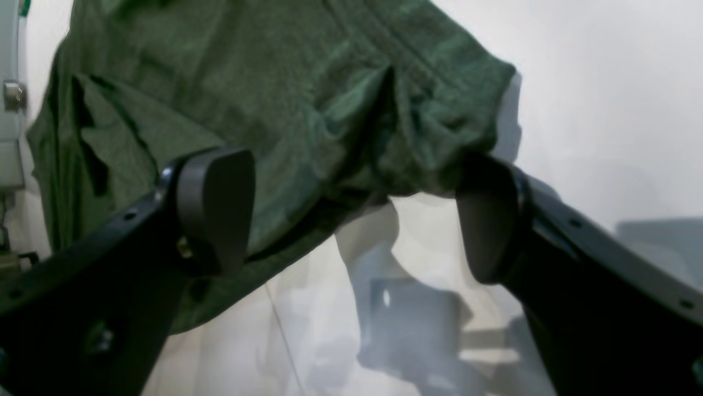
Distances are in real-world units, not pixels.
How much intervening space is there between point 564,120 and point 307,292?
14.1 cm

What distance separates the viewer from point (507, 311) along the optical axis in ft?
0.367

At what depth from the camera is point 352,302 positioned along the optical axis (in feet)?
0.495

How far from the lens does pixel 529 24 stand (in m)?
0.098

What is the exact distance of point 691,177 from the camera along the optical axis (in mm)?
81

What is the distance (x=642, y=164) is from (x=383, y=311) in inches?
4.28

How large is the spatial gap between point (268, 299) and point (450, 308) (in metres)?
0.113

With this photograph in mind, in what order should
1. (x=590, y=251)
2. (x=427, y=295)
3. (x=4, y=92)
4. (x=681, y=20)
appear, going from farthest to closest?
(x=4, y=92) > (x=427, y=295) > (x=681, y=20) > (x=590, y=251)

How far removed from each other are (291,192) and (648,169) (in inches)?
4.82

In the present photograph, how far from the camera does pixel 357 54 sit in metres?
0.110

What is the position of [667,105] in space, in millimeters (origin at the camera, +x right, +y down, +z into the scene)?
(88, -26, 83)

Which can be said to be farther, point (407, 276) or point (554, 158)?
point (407, 276)

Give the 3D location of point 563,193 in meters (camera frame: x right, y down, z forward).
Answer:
(0.069, -0.002, 0.098)

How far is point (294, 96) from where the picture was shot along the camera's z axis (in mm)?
131

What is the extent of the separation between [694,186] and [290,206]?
5.19 inches

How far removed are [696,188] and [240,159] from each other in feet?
0.414

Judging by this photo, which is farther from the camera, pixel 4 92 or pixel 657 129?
pixel 4 92

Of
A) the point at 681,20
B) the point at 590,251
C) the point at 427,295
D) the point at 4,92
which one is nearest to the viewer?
the point at 590,251

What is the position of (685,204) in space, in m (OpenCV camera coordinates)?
(0.093, 0.002, 0.083)

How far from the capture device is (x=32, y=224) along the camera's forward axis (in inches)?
20.35

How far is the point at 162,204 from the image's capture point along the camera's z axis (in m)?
0.067

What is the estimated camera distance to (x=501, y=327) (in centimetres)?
11.3
